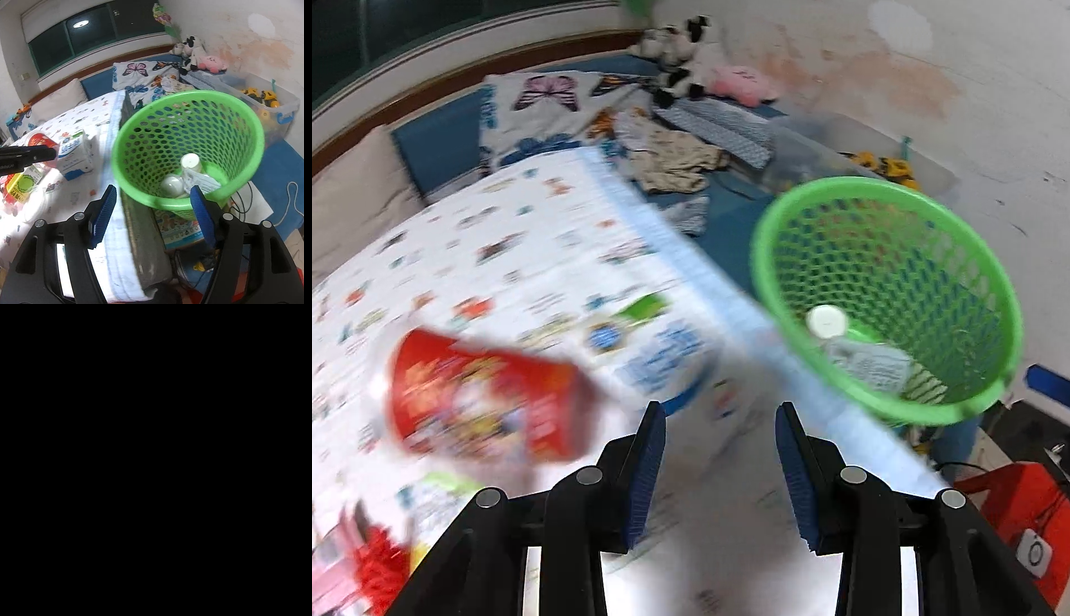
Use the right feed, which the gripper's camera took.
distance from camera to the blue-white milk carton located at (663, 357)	7.2in
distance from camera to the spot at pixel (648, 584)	5.4in
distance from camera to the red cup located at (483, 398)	5.5in
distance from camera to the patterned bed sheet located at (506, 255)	11.9in
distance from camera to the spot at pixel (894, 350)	13.7in
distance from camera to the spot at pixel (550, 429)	5.8in
